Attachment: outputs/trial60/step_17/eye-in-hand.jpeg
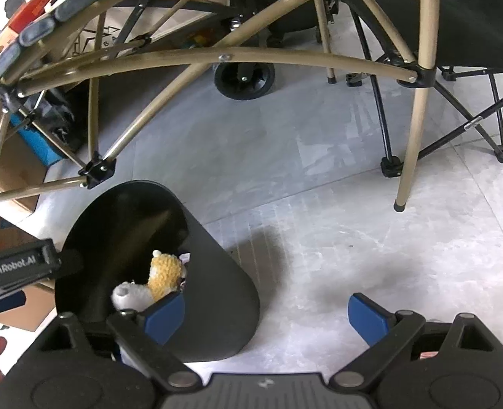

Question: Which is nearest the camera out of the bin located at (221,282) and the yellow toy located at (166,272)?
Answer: The bin, by the look of it.

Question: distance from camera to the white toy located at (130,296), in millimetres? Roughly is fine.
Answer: The depth is 385 millimeters.

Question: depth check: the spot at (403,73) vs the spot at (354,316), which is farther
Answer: The spot at (403,73) is further away.

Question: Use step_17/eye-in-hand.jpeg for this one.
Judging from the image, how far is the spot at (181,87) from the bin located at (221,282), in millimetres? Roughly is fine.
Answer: About 217 millimeters apart.

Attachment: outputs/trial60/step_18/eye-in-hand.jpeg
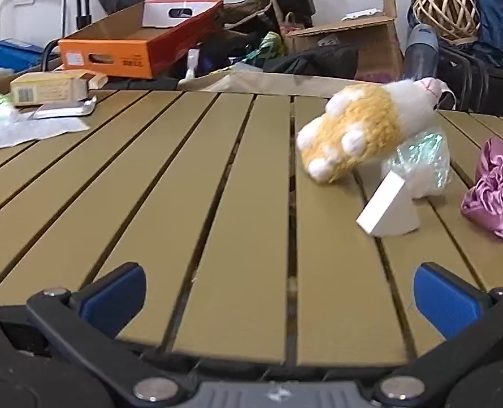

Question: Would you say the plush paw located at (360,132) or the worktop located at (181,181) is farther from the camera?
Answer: The more distant is the worktop.

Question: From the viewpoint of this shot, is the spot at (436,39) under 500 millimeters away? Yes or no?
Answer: no

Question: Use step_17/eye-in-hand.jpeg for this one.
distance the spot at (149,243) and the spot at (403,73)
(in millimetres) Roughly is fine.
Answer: It's about 437 millimeters.

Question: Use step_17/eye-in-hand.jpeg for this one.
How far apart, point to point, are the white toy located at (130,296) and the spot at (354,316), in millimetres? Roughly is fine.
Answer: Estimated: 366 millimeters.

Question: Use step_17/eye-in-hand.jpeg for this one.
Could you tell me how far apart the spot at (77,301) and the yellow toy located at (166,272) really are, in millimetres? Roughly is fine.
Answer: Roughly 153 millimeters.

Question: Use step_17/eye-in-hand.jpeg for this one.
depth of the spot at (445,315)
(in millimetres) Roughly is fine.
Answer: 375 millimeters from the camera.

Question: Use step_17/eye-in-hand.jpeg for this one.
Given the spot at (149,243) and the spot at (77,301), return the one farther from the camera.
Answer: My answer is the spot at (149,243).

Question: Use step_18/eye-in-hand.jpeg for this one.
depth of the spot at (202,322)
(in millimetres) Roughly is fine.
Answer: Its depth is about 215 millimeters.

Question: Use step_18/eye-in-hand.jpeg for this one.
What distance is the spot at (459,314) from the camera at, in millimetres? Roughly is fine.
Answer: Looks like 100 millimeters.

